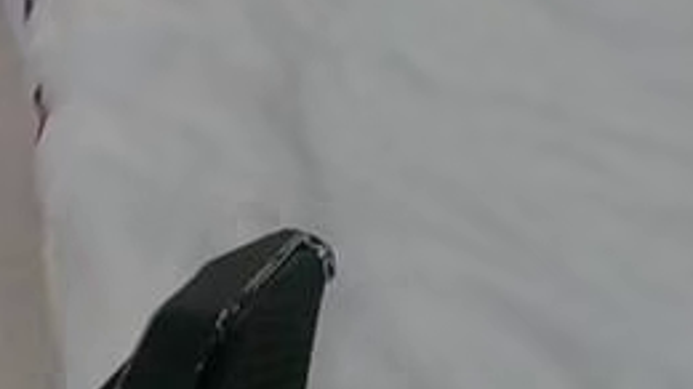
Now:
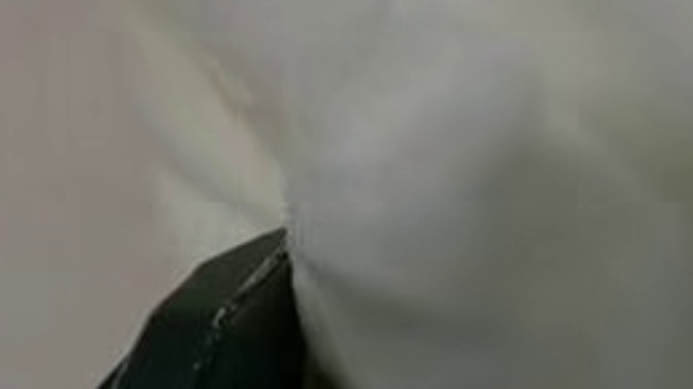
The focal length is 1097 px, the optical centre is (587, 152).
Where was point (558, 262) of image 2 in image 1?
out of view
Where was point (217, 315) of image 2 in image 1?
on the gripper
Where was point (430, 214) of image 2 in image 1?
out of view
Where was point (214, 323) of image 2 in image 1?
on the gripper
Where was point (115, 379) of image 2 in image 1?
on the gripper
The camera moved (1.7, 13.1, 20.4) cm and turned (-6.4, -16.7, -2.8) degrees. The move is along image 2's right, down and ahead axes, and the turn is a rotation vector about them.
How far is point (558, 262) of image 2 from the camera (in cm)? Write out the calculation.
Same point in image 1: out of view, so can't triangulate
Depth by eye ~ 8.2 cm
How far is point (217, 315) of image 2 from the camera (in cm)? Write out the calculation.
Same point in image 1: it moves with the camera, so can't triangulate
Depth by eye ~ 8.0 cm
